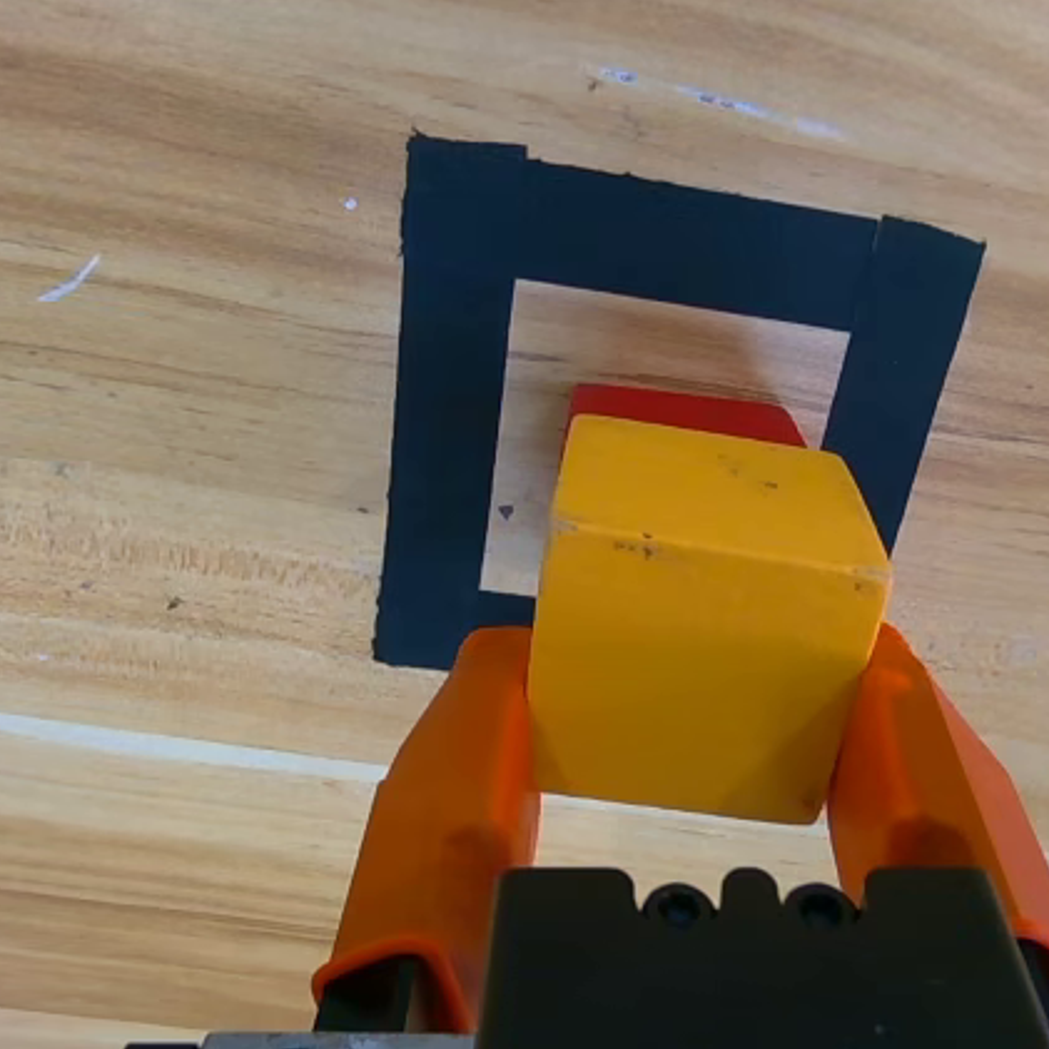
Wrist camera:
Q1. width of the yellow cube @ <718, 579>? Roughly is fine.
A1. Somewhere near 0.04 meters.

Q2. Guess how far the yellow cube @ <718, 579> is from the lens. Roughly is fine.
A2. Roughly 0.11 meters.

